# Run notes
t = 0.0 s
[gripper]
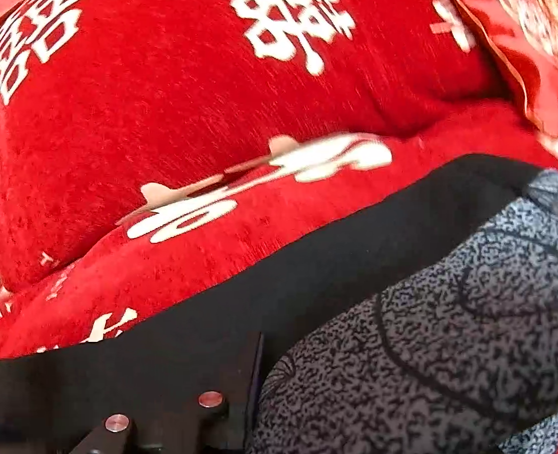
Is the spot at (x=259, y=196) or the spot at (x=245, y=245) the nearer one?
The spot at (x=245, y=245)

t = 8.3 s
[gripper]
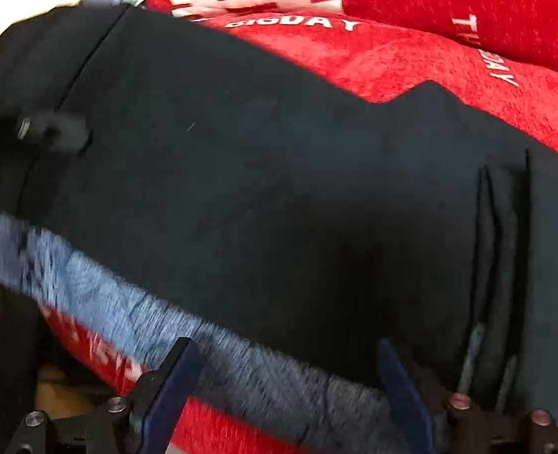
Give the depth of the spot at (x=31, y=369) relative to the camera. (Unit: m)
Roughly 0.197m

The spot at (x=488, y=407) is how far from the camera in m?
Roughly 0.085m

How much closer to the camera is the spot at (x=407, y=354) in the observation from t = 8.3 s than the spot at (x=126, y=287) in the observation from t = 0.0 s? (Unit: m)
0.192m

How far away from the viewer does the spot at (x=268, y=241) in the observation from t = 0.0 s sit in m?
Roughly 0.262m

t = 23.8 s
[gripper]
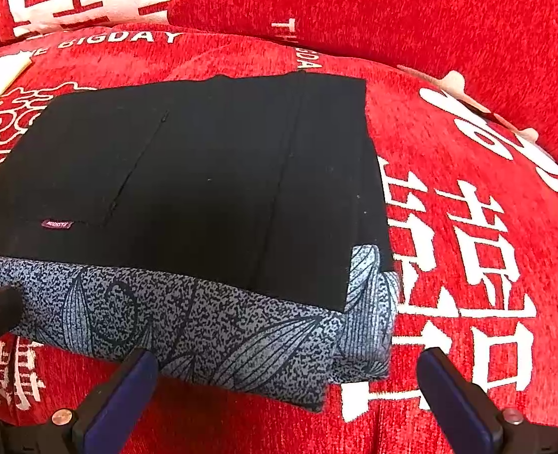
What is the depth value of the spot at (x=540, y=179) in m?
Roughly 0.366m

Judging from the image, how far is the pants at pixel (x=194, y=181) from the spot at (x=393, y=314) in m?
Roughly 0.112m

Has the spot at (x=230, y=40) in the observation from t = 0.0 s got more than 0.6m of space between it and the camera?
No

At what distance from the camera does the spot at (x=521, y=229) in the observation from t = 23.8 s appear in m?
Roughly 0.262m

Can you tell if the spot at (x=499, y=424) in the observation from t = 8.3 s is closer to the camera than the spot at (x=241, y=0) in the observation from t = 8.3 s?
Yes

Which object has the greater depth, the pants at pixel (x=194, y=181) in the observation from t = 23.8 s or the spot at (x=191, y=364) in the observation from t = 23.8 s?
The pants at pixel (x=194, y=181) in the observation from t = 23.8 s

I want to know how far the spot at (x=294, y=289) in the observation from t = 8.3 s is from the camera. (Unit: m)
Roughly 0.133m

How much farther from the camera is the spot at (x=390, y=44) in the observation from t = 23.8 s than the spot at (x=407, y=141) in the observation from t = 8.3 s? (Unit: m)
0.207m

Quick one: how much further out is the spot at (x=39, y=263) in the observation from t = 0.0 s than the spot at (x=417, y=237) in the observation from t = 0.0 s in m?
Roughly 0.305m

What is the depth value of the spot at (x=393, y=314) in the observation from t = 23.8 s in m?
Roughly 0.127m

